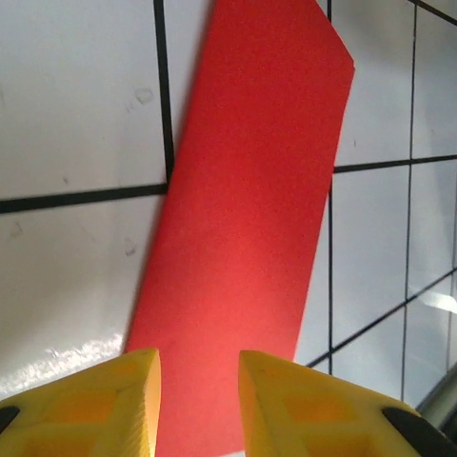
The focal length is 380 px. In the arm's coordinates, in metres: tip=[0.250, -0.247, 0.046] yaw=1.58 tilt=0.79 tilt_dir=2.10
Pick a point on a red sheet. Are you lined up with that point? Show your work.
Red sheet: pixel (225, 286)
Where the gripper would land if it went straight down: (121, 327)
Gap right in the image ≈ 0.047 m
Gap up in the image ≈ 0.007 m
Image right, in the arm's axes = (cos(yaw), sin(yaw)) = (cos(1.58), sin(1.58)) = (-0.009, 1.000)
Image up, in the arm's axes = (-sin(yaw), cos(yaw)) = (-1.000, -0.009)
Move = gap right * image right + gap up * image up = 0.047 * (-0.009, 1.000) + 0.007 * (-1.000, -0.009) = (-0.007, 0.047) m
Goal = tip + move = (0.250, -0.247) + (-0.007, 0.047) = (0.243, -0.200) m
Length of the move = sqrt((-0.007)^2 + 0.047^2) = 0.048 m
Lined up (within 0.02 m)? 0.048 >= 0.02, so no
